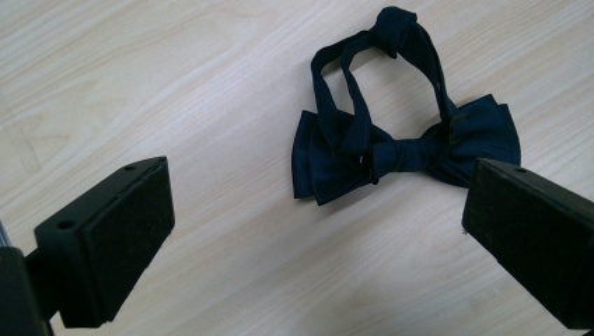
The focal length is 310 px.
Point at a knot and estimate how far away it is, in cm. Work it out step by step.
Pixel: (397, 18)
Edges: (376, 21), (405, 36)
Size in pixels = √((405 - 376)² + (36 - 21)²) = 33 px
Physical size ≈ 1.7 cm
Distance = focal length × physical size / size in pixels = 310 × 1.7 / 33 = 16.0 cm
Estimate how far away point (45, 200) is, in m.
0.178
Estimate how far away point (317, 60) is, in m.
0.162
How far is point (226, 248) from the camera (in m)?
0.168
